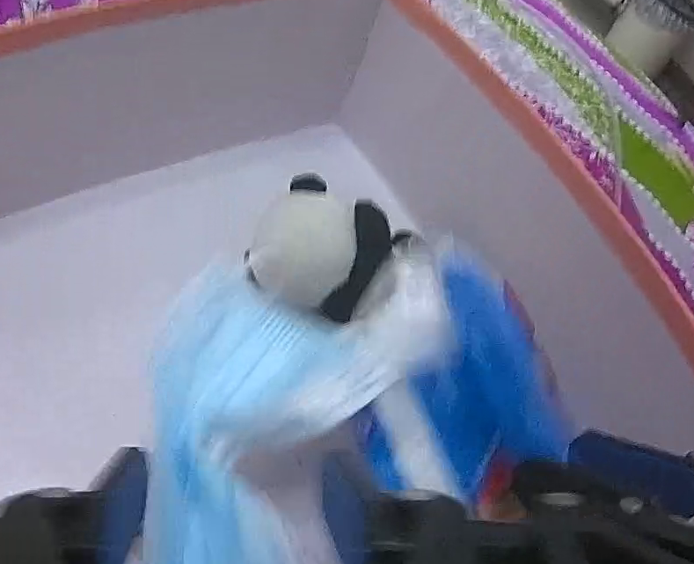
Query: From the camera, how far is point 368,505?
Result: 10.9 centimeters
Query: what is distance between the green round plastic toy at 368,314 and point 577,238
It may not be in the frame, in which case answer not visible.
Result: not visible
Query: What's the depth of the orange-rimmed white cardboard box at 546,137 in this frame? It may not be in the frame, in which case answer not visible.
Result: 28.7 centimeters
